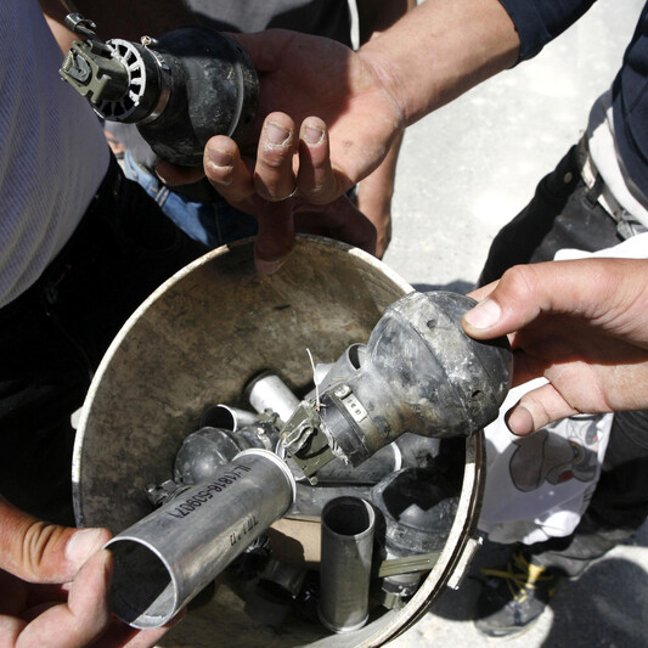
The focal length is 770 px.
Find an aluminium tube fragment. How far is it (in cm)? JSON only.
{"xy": [195, 536], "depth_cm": 39.0}
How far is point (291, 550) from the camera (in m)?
0.551
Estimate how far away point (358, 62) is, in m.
0.557
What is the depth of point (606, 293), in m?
0.437
